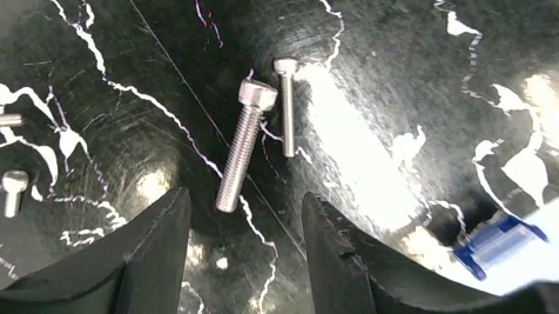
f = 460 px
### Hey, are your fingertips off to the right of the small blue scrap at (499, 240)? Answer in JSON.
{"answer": false}

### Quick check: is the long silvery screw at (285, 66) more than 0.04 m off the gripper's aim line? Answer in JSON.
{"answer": false}

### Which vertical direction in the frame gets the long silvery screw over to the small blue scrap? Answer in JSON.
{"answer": "down"}

